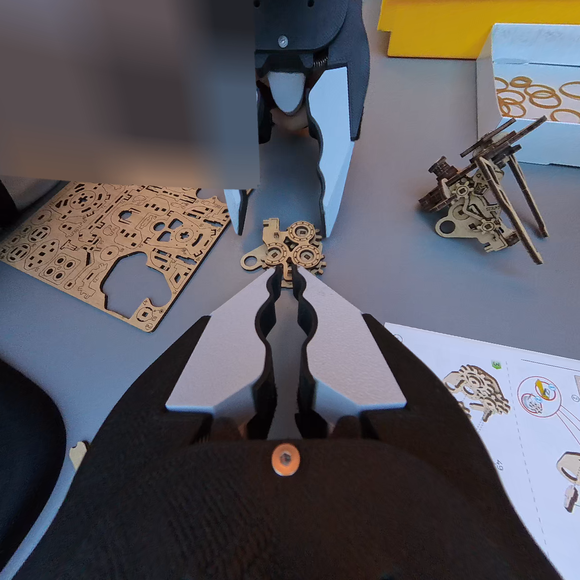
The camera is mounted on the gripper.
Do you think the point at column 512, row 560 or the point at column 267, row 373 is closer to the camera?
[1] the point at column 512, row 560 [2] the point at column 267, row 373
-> [1] the point at column 512, row 560
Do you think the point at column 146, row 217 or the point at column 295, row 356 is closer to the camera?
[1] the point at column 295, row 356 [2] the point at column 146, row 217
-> [1] the point at column 295, row 356
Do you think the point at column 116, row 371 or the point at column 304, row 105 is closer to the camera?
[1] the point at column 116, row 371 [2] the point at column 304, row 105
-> [1] the point at column 116, row 371
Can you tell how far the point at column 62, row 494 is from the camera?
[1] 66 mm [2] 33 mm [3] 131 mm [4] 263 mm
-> [3] 131 mm
